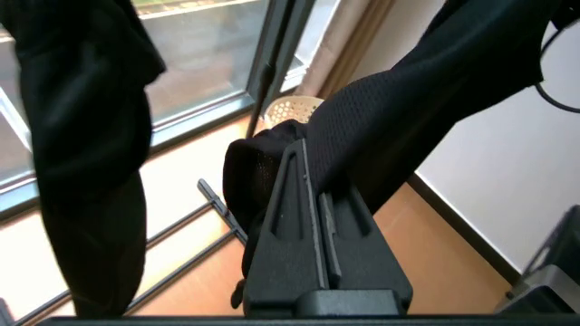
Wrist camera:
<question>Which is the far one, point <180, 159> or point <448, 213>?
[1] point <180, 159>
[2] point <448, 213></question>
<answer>2</answer>
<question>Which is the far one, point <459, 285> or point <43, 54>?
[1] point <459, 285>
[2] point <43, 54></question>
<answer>1</answer>
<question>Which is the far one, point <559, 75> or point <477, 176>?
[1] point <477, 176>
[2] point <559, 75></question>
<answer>1</answer>
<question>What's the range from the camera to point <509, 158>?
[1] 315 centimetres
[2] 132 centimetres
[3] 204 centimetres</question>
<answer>2</answer>
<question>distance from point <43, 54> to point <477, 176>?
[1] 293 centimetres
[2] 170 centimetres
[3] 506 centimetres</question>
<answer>2</answer>
